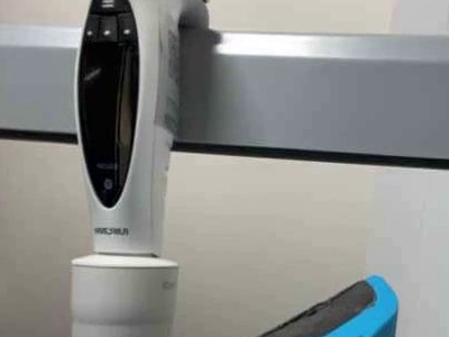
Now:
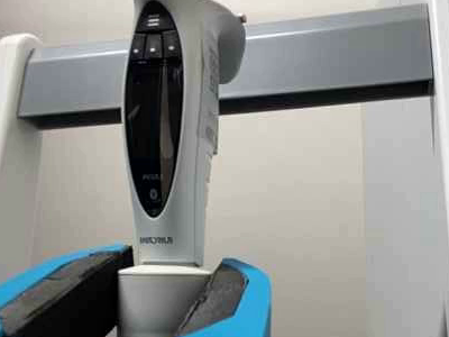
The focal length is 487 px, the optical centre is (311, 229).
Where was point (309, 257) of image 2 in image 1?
[304, 233]
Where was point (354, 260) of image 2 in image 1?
[352, 242]
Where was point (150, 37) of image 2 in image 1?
moved
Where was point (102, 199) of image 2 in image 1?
hidden
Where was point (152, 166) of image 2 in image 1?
moved
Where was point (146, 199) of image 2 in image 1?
moved
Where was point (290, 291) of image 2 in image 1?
[280, 266]
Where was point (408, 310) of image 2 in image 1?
out of view
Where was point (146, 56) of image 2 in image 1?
moved
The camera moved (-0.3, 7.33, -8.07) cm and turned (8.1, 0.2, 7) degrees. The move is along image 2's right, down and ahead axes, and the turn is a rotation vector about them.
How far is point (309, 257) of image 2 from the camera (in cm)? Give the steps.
Same point in image 1: (304, 233)
Lens distortion: small
Corrected for the turn = (304, 233) rotated by (-8.1, -0.2, -7) degrees = (307, 303)
Parallax in y = 303 − 257 = 46 px
Pixels from centre = 303 − 229 = 74 px
Depth = (focal length × move down − pixels from centre × move ahead) / parallax = (487 × 7.33 − 74 × (-8.07)) / 46 = (3569.71 − (-597.18)) / 46 = 4166.89 / 46 = 90.6 cm
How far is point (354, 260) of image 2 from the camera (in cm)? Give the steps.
Same point in image 1: (352, 242)
Lens distortion: small
Corrected for the turn = (352, 242) rotated by (-8.1, -0.2, -7) degrees = (356, 306)
Parallax in y = 306 − 260 = 46 px
Pixels from centre = 306 − 229 = 77 px
Depth = (focal length × move down − pixels from centre × move ahead) / parallax = (487 × 7.33 − 77 × (-8.07)) / 46 = (3569.71 − (-621.39)) / 46 = 4191.1 / 46 = 91.1 cm
